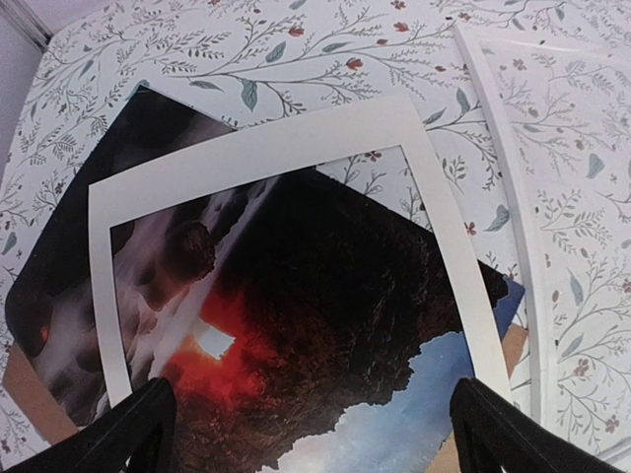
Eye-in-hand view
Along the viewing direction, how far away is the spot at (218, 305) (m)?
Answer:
0.232 m
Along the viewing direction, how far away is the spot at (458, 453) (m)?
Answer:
0.083 m
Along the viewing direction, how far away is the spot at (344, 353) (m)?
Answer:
0.216 m
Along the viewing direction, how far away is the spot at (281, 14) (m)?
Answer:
0.306 m
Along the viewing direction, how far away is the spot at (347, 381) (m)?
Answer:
0.211 m
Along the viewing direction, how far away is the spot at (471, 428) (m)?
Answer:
0.079 m
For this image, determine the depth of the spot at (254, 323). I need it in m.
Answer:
0.226 m
